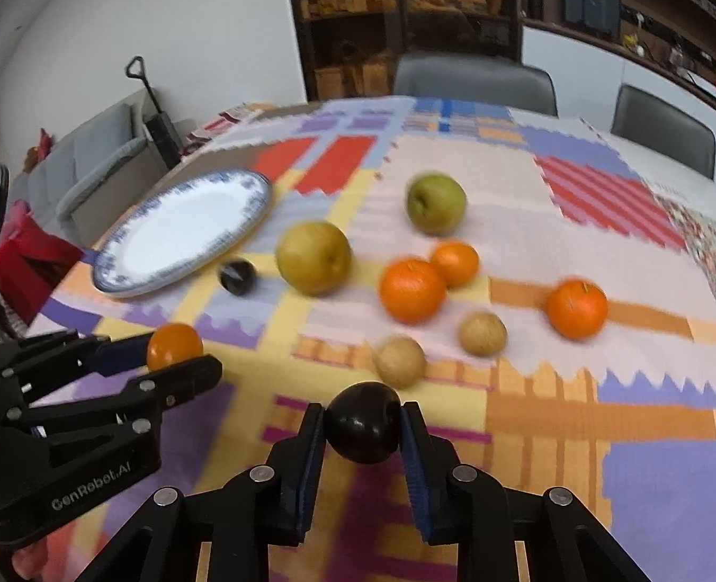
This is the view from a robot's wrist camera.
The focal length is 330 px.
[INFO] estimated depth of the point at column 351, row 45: 113.2 cm
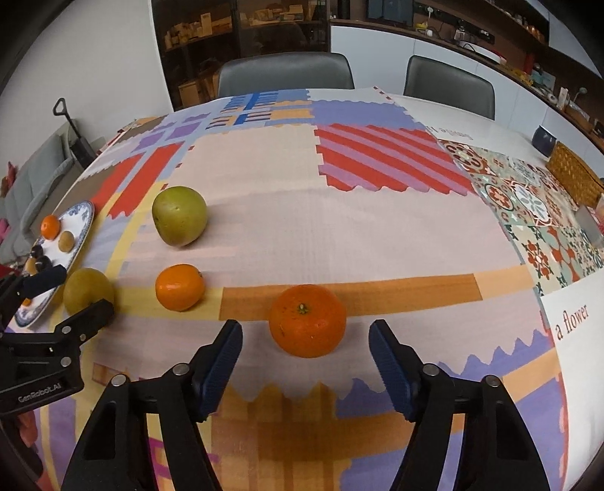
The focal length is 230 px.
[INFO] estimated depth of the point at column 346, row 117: 33.5 cm
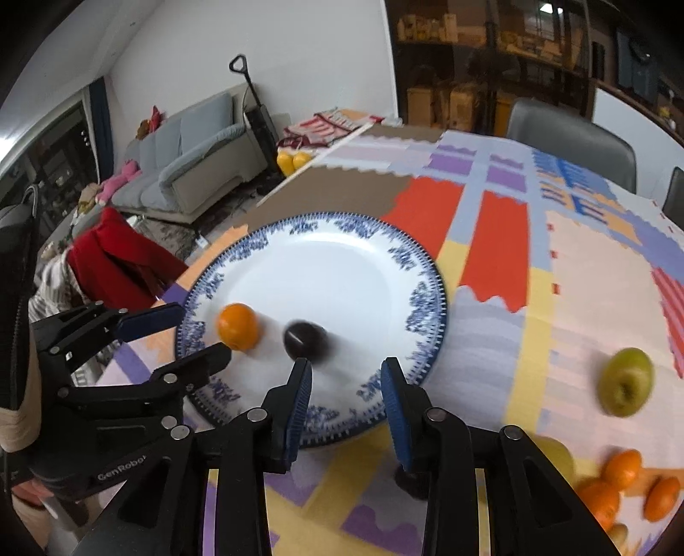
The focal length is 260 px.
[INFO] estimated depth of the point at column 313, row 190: 32.9 cm
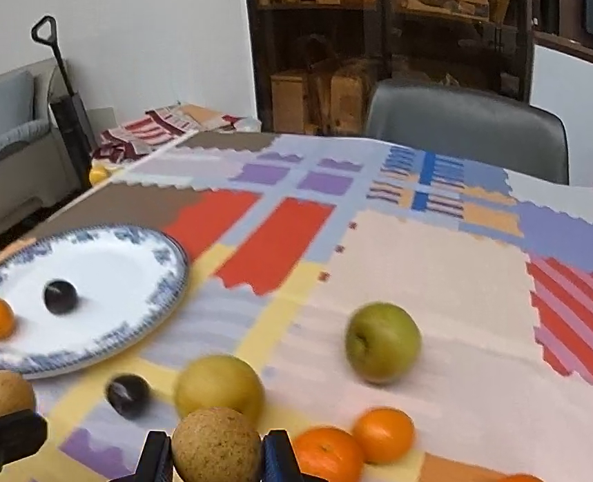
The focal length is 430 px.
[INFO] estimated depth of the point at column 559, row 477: 19.4 cm
